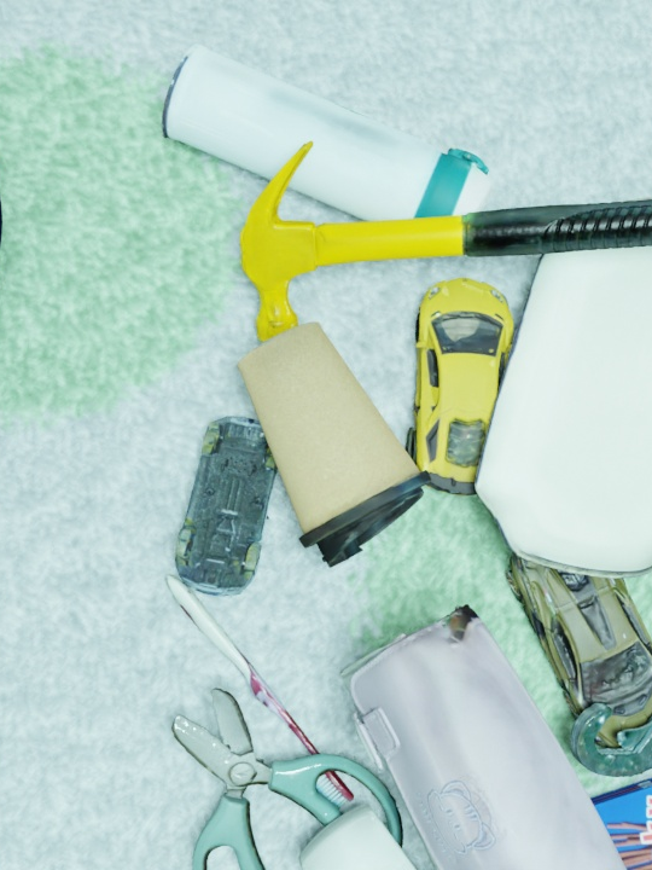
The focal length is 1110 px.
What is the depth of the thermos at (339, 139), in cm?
76.0
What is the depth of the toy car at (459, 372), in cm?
74.8
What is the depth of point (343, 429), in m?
0.662
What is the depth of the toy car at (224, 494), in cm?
73.2
